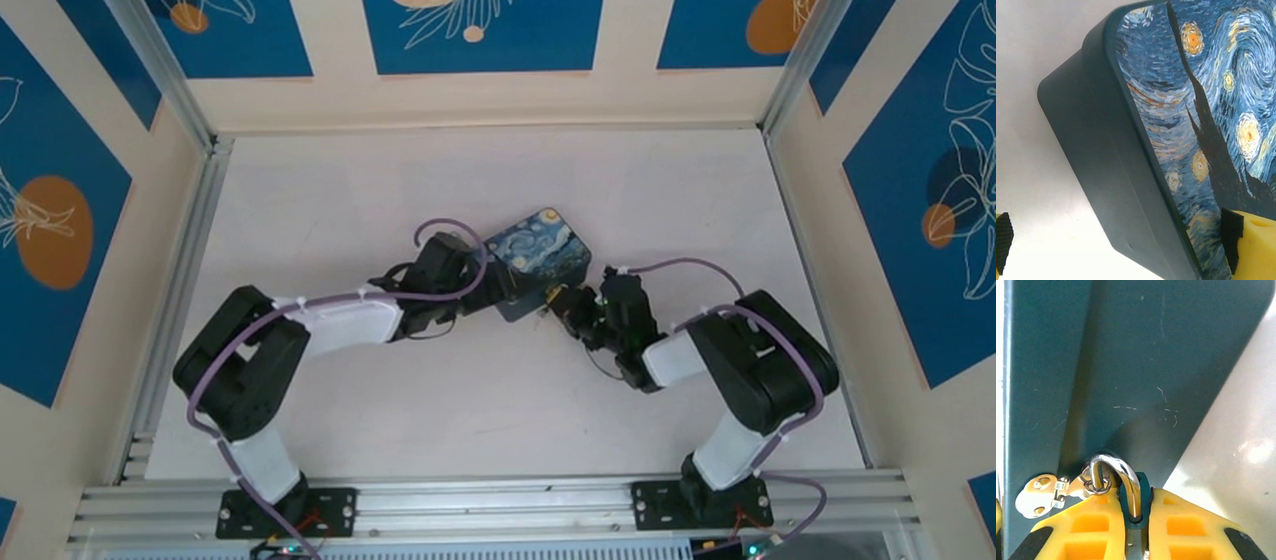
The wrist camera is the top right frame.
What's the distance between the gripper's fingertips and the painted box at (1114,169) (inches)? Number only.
0.9
